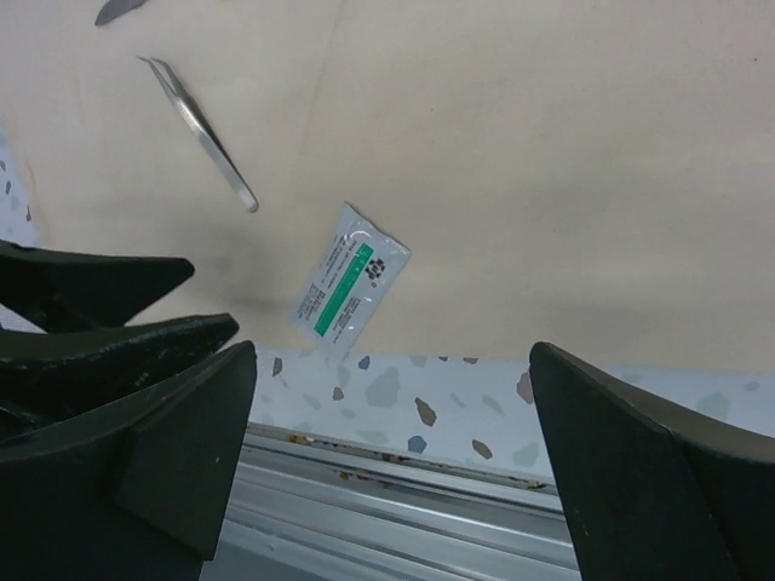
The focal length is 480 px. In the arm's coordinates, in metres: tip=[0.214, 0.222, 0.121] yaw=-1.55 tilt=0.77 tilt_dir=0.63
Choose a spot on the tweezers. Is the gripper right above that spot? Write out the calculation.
Tweezers: at (200, 127)
Spot straight below the gripper: (498, 284)
Gap right in the image ≈ -0.191 m
Gap up in the image ≈ 0.081 m
Image right, in the arm's axes = (cos(yaw), sin(yaw)) = (cos(-1.55), sin(-1.55)) = (0.021, -1.000)
Image up, in the arm's axes = (-sin(yaw), cos(yaw)) = (1.000, 0.021)
Move = gap right * image right + gap up * image up = -0.191 * (0.021, -1.000) + 0.081 * (1.000, 0.021) = (0.077, 0.193) m
Target = tip + move = (0.214, 0.222) + (0.077, 0.193) = (0.291, 0.415) m
Distance to move = sqrt(0.077^2 + 0.193^2) = 0.208 m
Lined up (within 0.02 m)? 0.208 >= 0.02, so no
